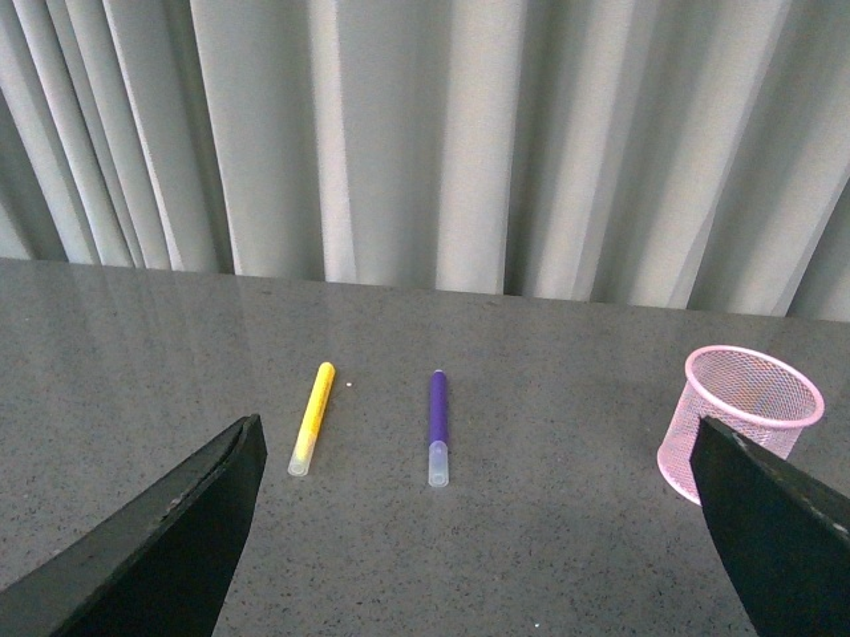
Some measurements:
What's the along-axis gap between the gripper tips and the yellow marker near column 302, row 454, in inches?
9.4in
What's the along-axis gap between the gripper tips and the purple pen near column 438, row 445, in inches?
9.7in
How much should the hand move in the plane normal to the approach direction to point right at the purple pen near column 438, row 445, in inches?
Right: 0.1in, down: 9.0in
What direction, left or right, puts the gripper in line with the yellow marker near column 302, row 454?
Left
